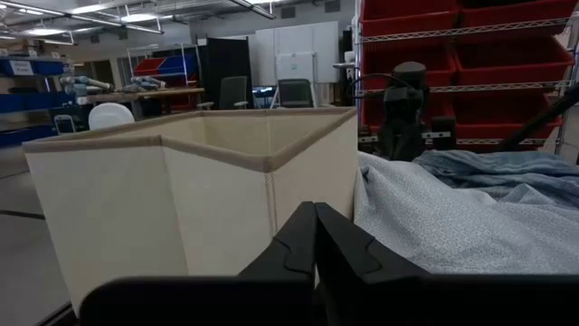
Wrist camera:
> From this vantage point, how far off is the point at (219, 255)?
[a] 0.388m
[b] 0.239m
b
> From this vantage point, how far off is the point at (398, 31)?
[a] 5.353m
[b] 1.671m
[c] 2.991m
b
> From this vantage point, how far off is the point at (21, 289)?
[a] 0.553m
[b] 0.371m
b
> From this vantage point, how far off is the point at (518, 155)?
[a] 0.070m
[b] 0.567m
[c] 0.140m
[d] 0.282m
b
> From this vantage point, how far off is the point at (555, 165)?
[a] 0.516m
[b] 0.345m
a
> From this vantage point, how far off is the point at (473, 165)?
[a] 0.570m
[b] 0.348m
a
